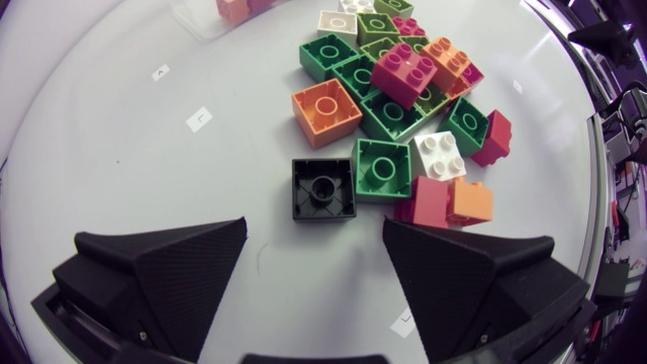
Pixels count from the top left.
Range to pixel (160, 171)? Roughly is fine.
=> 138 mm.
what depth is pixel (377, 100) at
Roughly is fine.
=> 140 mm.
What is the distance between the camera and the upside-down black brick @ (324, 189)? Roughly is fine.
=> 123 mm.
